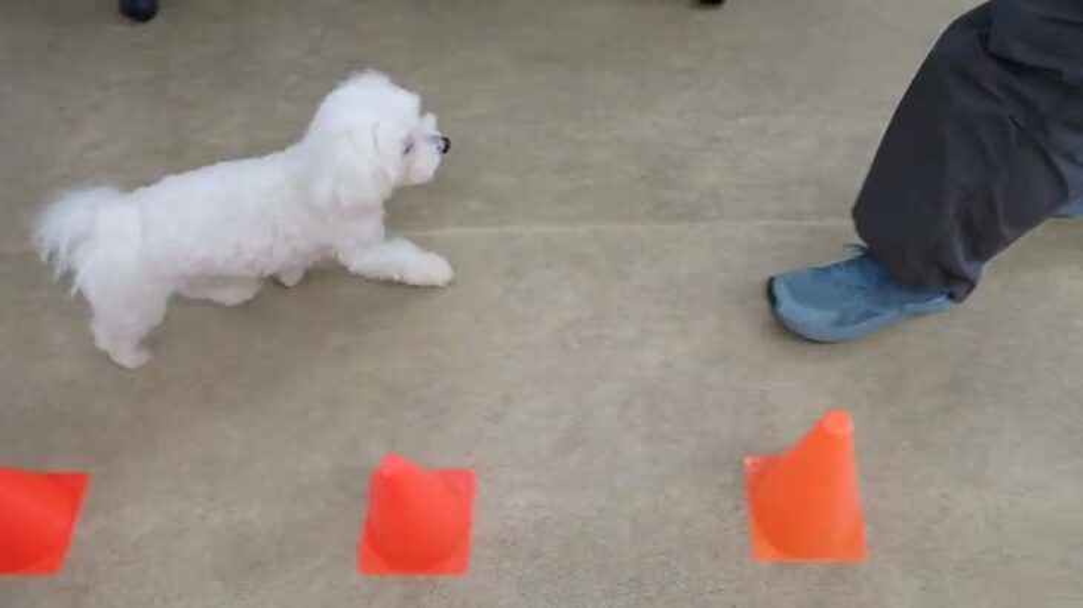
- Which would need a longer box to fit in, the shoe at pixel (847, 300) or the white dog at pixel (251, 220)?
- the white dog
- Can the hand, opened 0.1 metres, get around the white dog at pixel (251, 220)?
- nope
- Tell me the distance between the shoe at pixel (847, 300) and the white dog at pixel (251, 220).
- 0.82 metres
